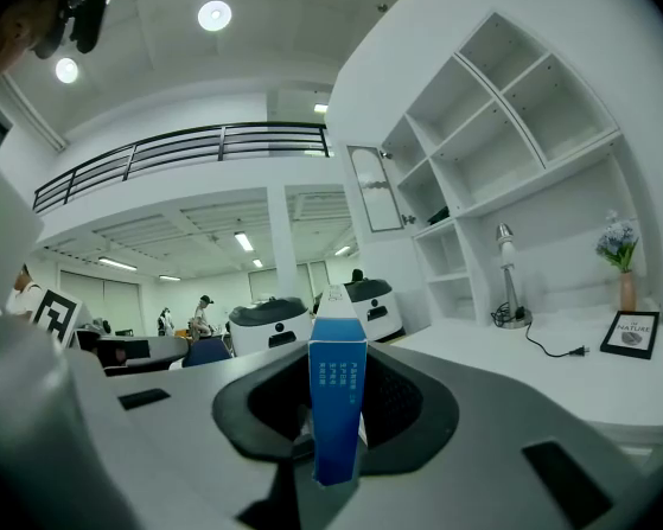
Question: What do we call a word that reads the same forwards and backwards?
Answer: It's called a palindrome.

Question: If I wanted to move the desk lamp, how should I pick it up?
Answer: Support the base and mind the cord.

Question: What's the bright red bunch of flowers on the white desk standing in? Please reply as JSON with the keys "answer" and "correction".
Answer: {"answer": "a vase", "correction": "the flowers are bluish, not bright red"}

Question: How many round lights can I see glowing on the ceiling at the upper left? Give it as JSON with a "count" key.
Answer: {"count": 2}

Question: Pick the farther one: the point at x=198, y=219 or the small blue box @ x=338, y=390.
Answer: point at x=198, y=219

